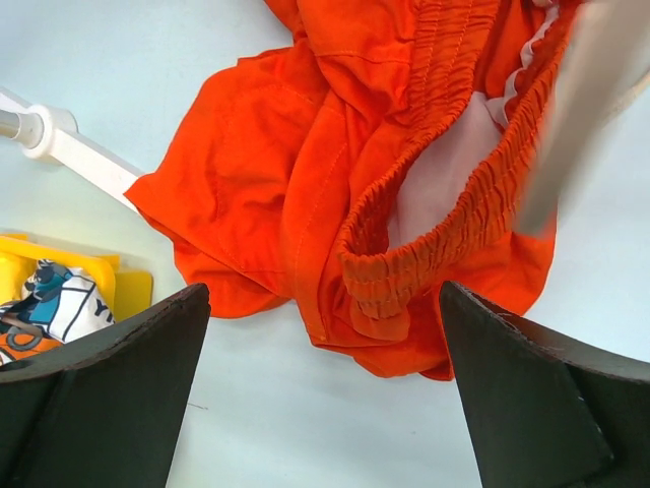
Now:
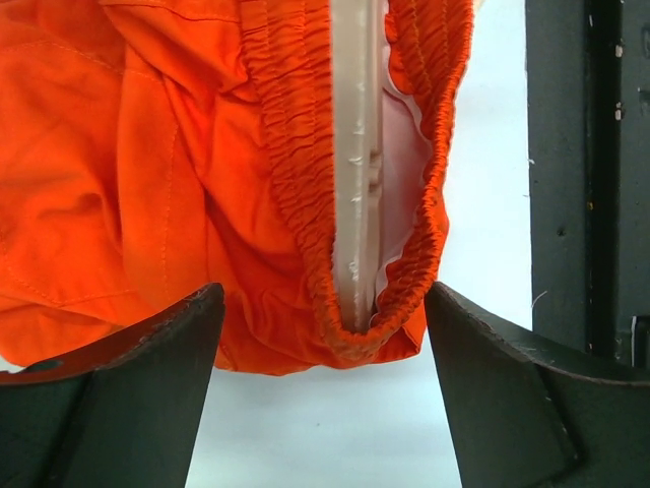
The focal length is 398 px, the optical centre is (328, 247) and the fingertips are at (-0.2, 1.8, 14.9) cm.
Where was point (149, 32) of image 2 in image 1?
[344, 72]
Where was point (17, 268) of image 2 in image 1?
[223, 239]
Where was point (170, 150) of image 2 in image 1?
[331, 165]
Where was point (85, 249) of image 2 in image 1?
[268, 235]
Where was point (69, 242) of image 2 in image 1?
[258, 227]
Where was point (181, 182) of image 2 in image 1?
[333, 188]
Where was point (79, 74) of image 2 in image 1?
[295, 109]
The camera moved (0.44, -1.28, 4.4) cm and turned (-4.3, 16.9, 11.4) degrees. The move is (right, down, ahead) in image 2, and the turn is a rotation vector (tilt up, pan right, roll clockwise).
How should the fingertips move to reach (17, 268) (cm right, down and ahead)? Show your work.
Match in image 1: (223, 239)
Lens distortion: small
Without the rotation = (223, 239) rotated by (4.3, -16.9, -11.4) degrees = (80, 243)
Parallax in x = 80 - 17 = 63 px
Pixels from centre = 80 - 328 = -248 px
Depth = (focal length * move right - pixels from centre * move ahead) / parallax = (398 * 0.44 - (-248) * 4.4) / 63 = (175.12 - (-1091.2)) / 63 = 1266.32 / 63 = 20.1 cm
Right of the camera ≈ -15.9 cm
Down from the camera ≈ 1.1 cm
Offset = (right, down, depth) - fingertips = (-15.9, 1.1, 20.1) - (-0.2, 1.8, 14.9) = (-15.7, -0.7, 5.2) cm
Would the fingertips close on that exact spot? no
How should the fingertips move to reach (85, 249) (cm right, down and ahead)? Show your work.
Match in image 1: (268, 235)
Lens distortion: small
Without the rotation = (268, 235) rotated by (4.3, -16.9, -11.4) degrees = (134, 228)
Parallax in x = 134 - 85 = 49 px
Pixels from centre = 134 - 328 = -194 px
Depth = (focal length * move right - pixels from centre * move ahead) / parallax = (398 * 0.44 - (-194) * 4.4) / 49 = (175.12 - (-853.6)) / 49 = 1028.72 / 49 = 21.0 cm
Right of the camera ≈ -13.0 cm
Down from the camera ≈ 0.1 cm
Offset = (right, down, depth) - fingertips = (-13.0, 0.1, 21.0) - (-0.2, 1.8, 14.9) = (-12.8, -1.7, 6.1) cm
Would the fingertips close on that exact spot? no
